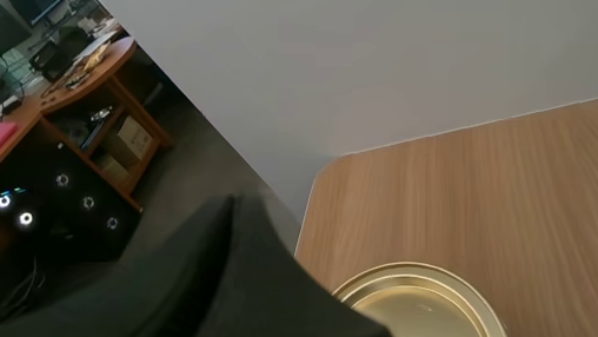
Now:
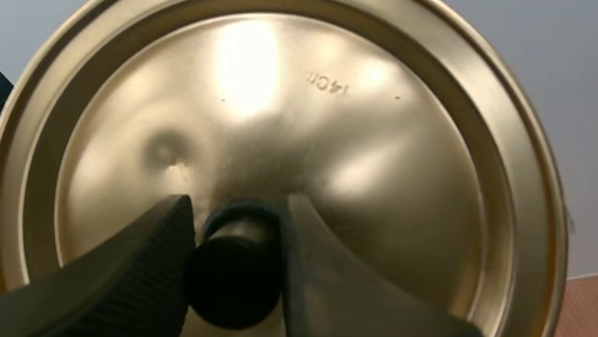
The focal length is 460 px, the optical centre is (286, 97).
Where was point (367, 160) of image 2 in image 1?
out of view
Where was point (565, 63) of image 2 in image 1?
out of view
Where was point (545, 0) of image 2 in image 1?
out of view
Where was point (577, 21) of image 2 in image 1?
out of view
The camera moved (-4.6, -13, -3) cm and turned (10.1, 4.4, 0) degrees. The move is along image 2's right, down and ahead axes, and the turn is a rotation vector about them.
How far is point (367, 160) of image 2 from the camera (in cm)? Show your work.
Match in image 1: out of view, so can't triangulate
Depth by eye ≈ 14.0 cm
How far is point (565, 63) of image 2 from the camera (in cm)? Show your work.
Match in image 1: out of view, so can't triangulate
Depth by eye ≈ 41.2 cm
